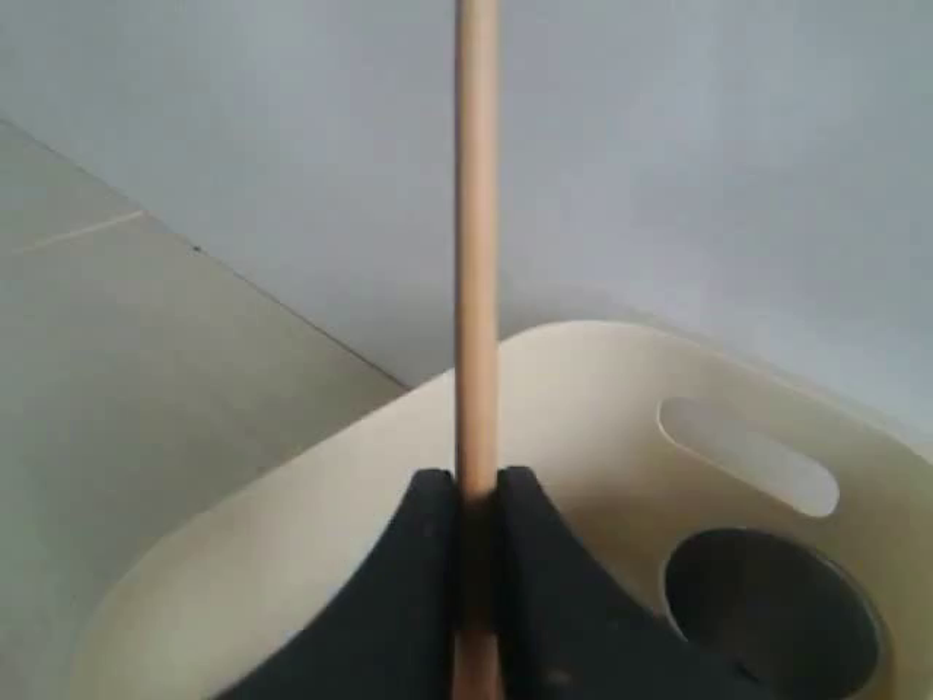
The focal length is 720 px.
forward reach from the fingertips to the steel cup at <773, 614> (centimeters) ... 11.5
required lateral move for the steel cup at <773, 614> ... right
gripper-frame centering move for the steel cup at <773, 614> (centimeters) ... right: 11.6 / down: 12.6
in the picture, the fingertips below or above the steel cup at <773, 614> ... above
